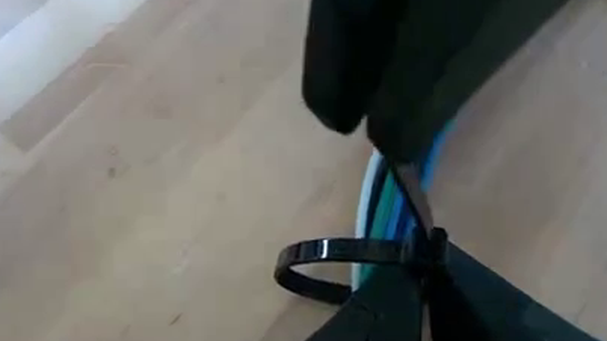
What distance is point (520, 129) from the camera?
0.412 ft

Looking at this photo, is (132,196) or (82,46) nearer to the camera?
(132,196)

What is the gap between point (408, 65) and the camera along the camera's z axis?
6.0 cm

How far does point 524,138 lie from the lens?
12.4 centimetres

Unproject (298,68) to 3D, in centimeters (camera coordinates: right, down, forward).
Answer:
(-0.1, -3.0, 14.8)

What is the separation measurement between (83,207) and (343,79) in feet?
0.33

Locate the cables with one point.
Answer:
[391,196]

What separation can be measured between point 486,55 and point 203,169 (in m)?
0.09

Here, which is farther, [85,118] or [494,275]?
[85,118]

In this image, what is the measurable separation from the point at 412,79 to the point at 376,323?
0.03m

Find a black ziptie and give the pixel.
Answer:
[337,264]

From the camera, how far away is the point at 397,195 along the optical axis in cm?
11.7

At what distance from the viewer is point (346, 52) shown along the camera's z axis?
0.06m

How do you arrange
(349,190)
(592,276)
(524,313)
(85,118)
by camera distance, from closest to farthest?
(524,313) → (592,276) → (349,190) → (85,118)

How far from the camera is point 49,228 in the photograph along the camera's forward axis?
0.451ft

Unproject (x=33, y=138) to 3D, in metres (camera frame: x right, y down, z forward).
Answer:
(-0.078, -0.009, 0.153)

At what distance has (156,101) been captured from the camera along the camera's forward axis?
0.496ft

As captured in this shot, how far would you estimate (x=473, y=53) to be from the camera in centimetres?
5.9
